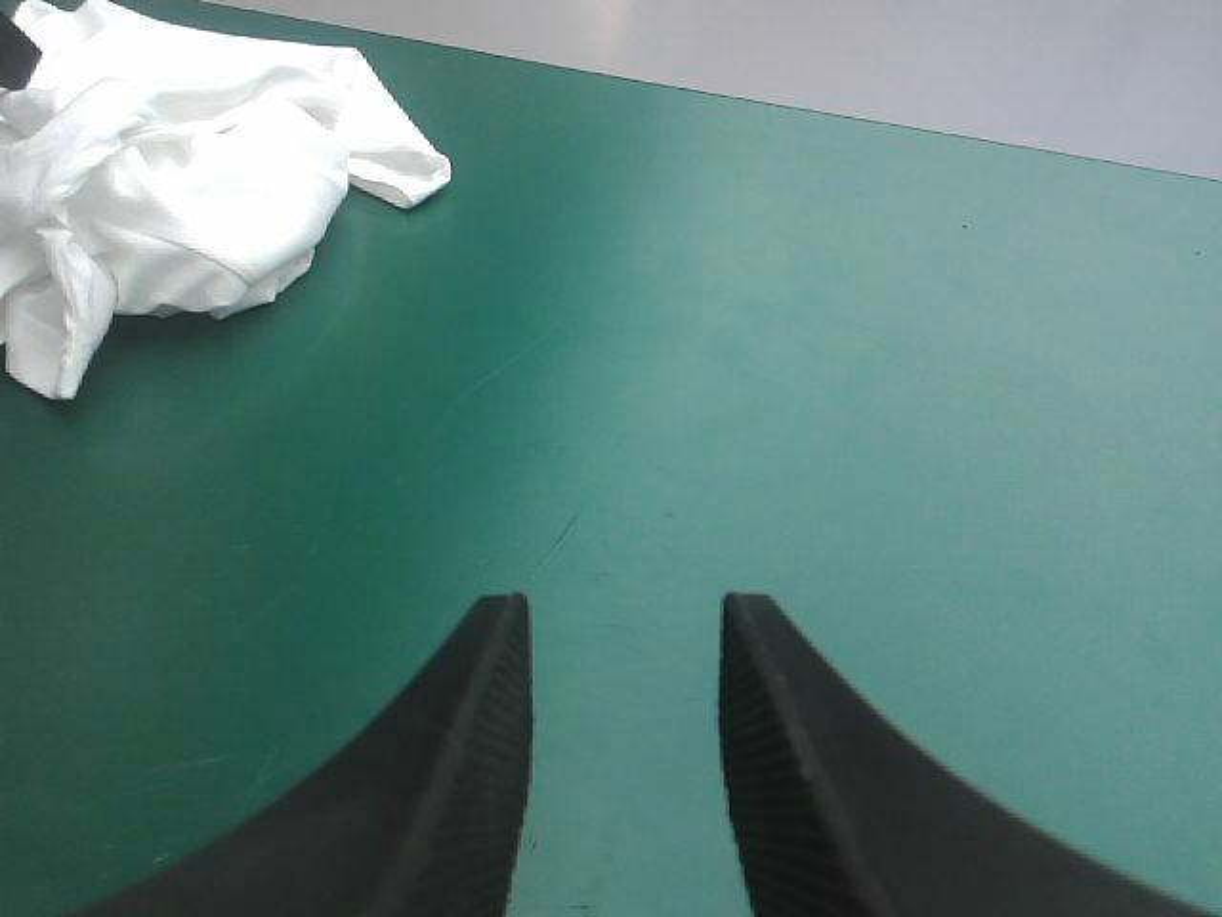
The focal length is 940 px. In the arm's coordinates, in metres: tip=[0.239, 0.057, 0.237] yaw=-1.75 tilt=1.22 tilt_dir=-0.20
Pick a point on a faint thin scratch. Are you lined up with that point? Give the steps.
Faint thin scratch: pixel (556, 545)
Going straight down, the gripper lands: below the picture
Error right in the picture ≈ -0.011 m
Error up in the picture ≈ 0.154 m
Picture right, in the arm's axes = (cos(yaw), sin(yaw)) = (cos(-1.75), sin(-1.75)) = (-0.178, -0.984)
Picture up, in the arm's axes = (-sin(yaw), cos(yaw)) = (0.984, -0.178)
Move = error right · picture right + error up · picture up = -0.011 · (-0.178, -0.984) + 0.154 · (0.984, -0.178) = (0.153, -0.017) m
Target = tip + move = (0.239, 0.057) + (0.153, -0.017) = (0.392, 0.040) m
Length of the move = √(0.153² + (-0.017)²) = 0.154 m
Lined up (within 0.02 m)? 0.154 ≥ 0.02, so no
